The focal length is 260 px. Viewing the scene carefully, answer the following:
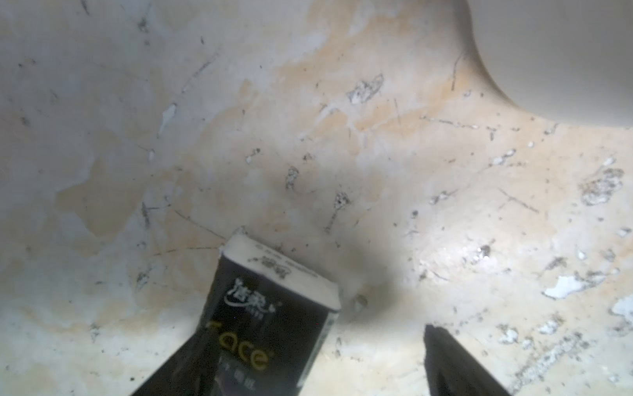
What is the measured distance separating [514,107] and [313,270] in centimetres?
10.0

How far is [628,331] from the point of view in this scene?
0.351 ft

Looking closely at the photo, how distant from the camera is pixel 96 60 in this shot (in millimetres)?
107

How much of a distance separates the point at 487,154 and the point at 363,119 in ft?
0.17

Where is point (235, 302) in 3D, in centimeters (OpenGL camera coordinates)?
(-2.9, -3.5, -9.4)

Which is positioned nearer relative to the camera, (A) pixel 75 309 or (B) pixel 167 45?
(B) pixel 167 45

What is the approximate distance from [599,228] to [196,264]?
16.8cm

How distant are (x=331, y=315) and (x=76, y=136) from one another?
12.5 cm

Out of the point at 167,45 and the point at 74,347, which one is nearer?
the point at 167,45

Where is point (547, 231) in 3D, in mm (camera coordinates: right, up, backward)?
(94, -13, -103)

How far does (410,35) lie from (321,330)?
0.346 feet

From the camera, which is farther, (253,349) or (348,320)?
(348,320)

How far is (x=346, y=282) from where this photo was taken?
114 mm

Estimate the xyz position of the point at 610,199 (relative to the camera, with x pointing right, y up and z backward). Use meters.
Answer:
(0.116, 0.000, -0.099)

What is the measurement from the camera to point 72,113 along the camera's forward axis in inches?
4.41

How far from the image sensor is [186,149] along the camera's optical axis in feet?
0.36

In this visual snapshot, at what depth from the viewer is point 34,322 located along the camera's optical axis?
132mm

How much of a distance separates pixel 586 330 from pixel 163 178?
190mm

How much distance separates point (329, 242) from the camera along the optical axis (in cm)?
11.2

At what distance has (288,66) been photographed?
10.1 cm

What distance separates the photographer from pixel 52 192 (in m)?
0.12
